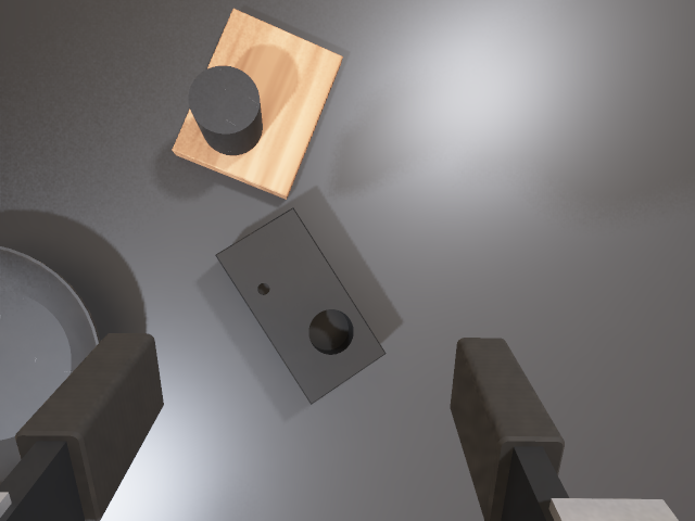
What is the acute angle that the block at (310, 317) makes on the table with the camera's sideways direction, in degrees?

57°

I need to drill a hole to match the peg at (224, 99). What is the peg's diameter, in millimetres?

26 millimetres

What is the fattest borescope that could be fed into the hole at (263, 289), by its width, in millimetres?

5 millimetres

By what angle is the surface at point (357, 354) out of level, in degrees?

0°

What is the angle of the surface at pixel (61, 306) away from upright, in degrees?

56°

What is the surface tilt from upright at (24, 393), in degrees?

90°

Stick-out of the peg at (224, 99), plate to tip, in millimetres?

30 millimetres

